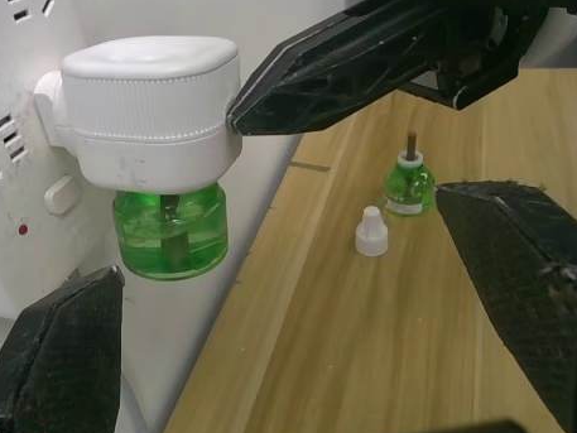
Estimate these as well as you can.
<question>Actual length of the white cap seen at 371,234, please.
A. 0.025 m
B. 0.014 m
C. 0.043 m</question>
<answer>C</answer>
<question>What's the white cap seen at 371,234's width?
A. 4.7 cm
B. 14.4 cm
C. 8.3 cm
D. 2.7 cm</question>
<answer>D</answer>
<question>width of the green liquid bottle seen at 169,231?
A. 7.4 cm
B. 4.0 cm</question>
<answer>B</answer>
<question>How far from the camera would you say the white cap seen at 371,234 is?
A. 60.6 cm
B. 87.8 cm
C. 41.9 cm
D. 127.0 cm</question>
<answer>C</answer>
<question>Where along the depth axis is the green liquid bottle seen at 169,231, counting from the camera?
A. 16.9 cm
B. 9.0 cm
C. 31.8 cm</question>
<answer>A</answer>
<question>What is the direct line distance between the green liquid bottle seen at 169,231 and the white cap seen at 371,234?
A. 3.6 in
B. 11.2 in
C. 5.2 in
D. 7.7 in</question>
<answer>B</answer>
